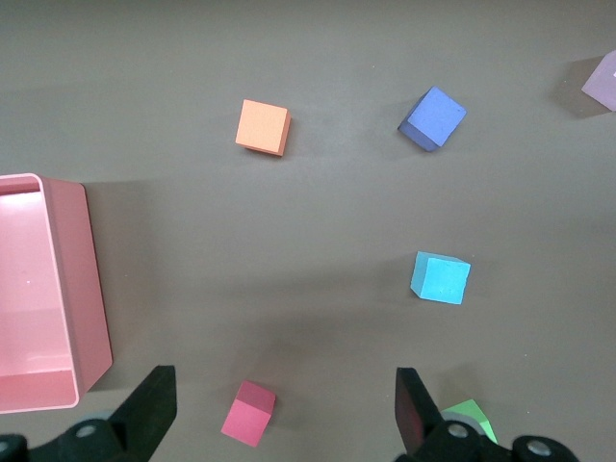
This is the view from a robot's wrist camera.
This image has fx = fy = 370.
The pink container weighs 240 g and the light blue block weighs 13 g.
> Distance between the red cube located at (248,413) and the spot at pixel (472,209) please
452 mm.
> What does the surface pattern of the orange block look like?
Plain, with no obvious pattern
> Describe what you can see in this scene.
Several plain coloured blocks are spread out over a flat grey surface, with an open pink container at the left edge. Two black gripper fingers reach in from the bottom of the view. The objects cast soft shadows on the surface.
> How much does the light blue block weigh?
13 g
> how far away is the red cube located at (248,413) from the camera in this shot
543 mm.
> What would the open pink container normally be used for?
Holding or storing small items
